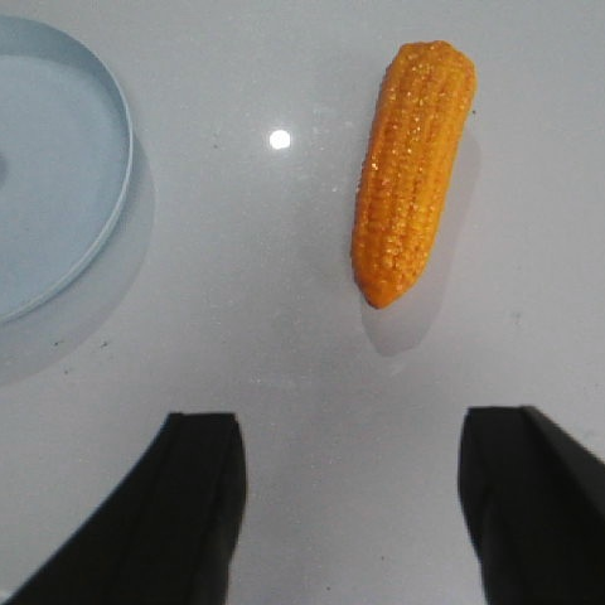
Q: In the real world, how wide is the corn at <430, 81> in cm?
A: 4.1 cm.
